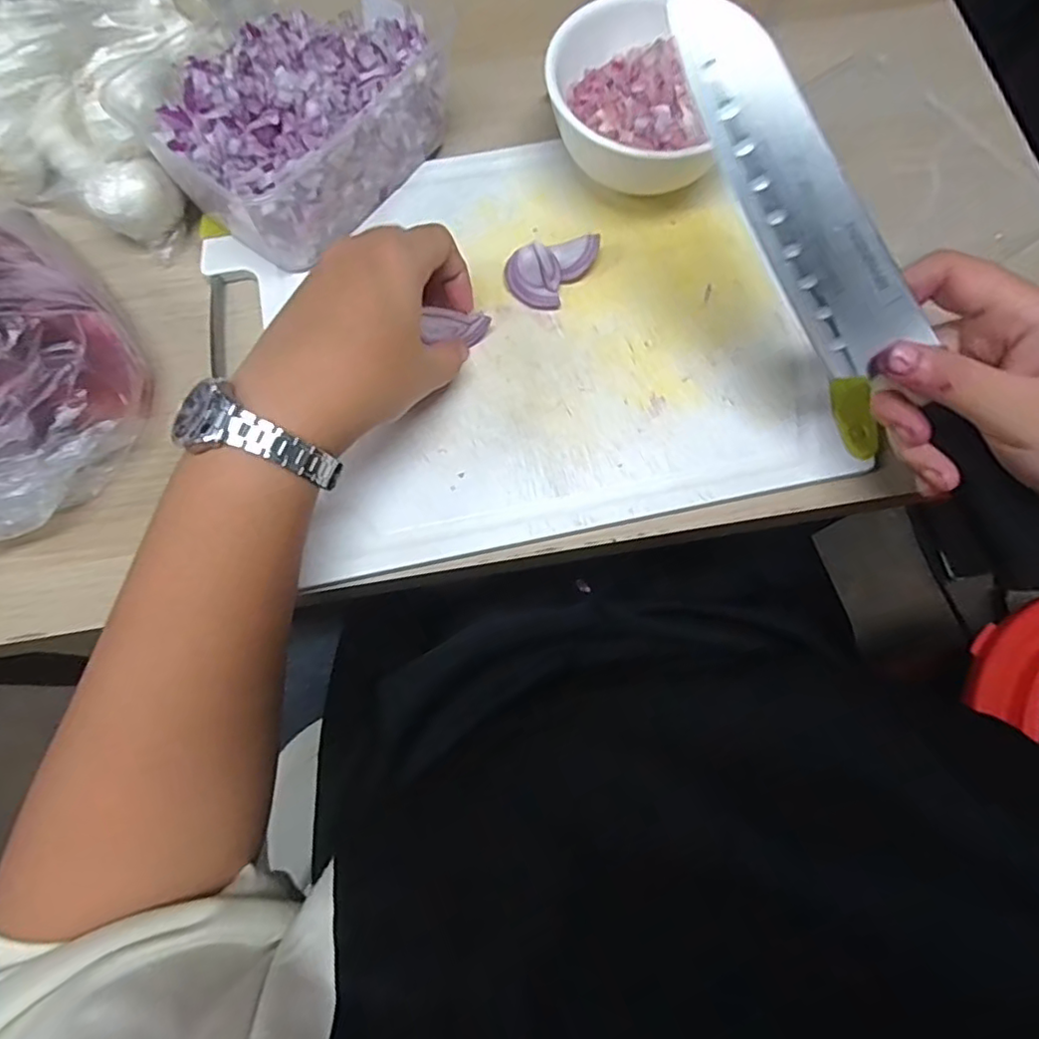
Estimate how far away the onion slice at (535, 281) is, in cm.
34.6
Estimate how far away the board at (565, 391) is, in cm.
34.2
